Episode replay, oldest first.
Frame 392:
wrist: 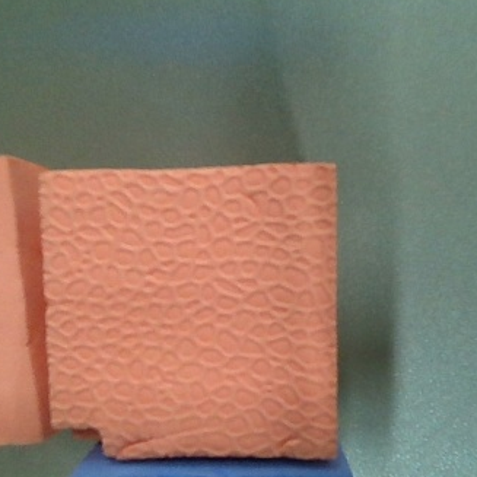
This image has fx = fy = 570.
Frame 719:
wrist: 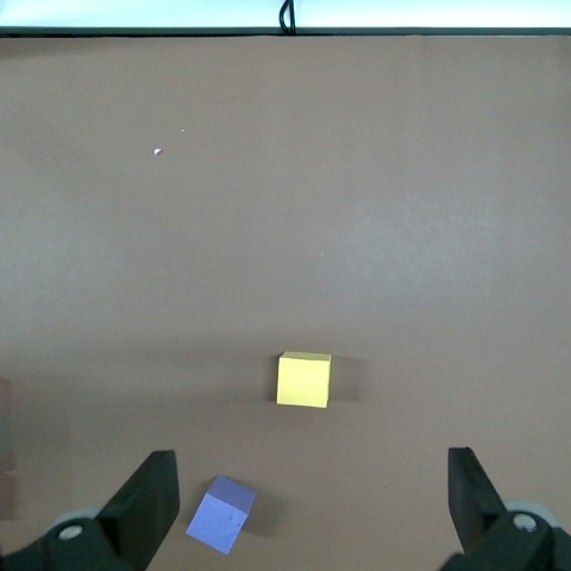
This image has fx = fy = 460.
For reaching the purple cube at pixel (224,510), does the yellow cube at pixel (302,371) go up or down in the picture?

down

